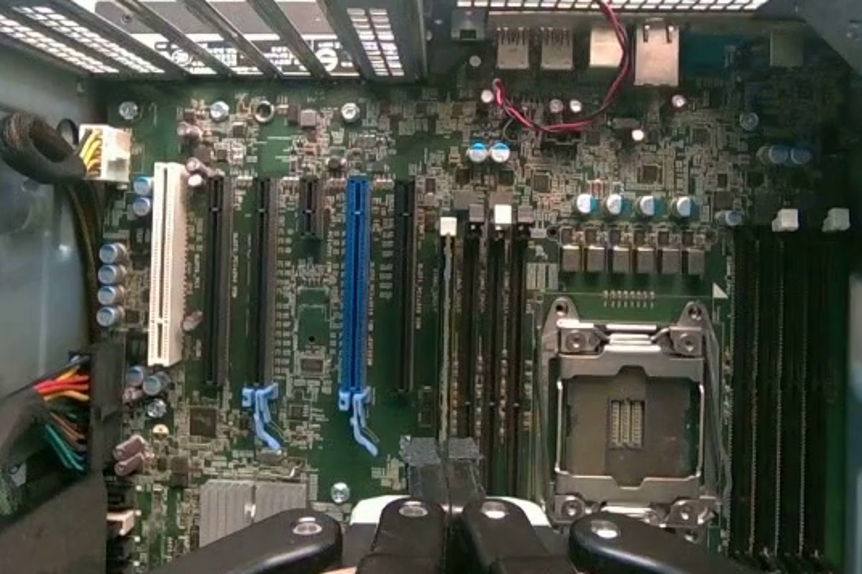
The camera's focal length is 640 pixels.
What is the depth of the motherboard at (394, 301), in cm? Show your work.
True size ≈ 32.0 cm
Endpoints: (103, 307), (843, 294)
Size in pixels = √((843 − 103)² + (307 − 294)²) = 740 px
Depth = focal length × true size ÷ size in pixels = 640 × 32.0 ÷ 740 = 27.7 cm
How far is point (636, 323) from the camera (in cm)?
27.1
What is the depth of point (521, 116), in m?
0.27
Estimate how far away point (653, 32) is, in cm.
24.5
